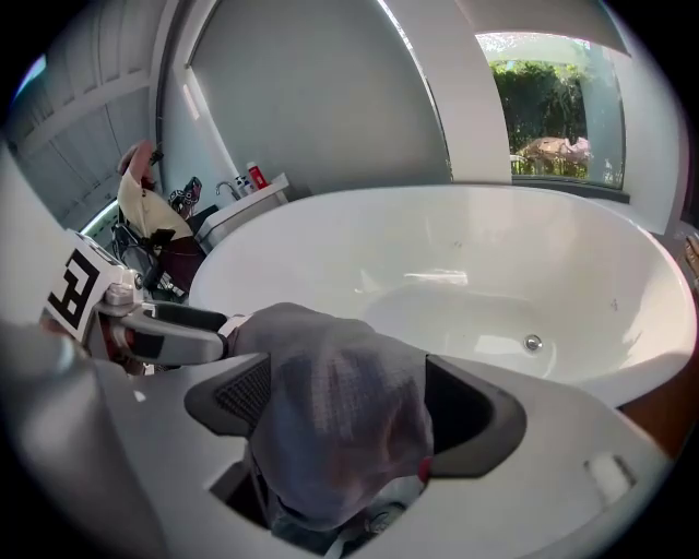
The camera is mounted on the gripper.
### Find the depth of pixel [262, 281].
1: 0.896 m
2: 0.560 m
2

### Measure the straight-line distance from pixel [243, 277] to pixel [321, 277].
1: 0.199 m
2: 0.116 m
3: 0.068 m
4: 0.341 m
4

### Distance of pixel [243, 277] from the lens?
1: 0.868 m
2: 0.486 m
2

### the depth at pixel [315, 264]?
1: 0.400 m
2: 0.723 m
2

### How much distance separates the camera from pixel [342, 245]?
1: 0.724 m
2: 1.898 m
3: 1.172 m
1

### how far is pixel [354, 215] from pixel [262, 281] in real life
1: 0.255 m
2: 0.083 m
3: 0.145 m
4: 0.446 m
4

### So how far is pixel [374, 173] from pixel [315, 264]?
1: 0.532 m
2: 0.308 m
1

### Does the gap between the lens and pixel [321, 277] exceed 0.4 m?
1: No
2: Yes
2

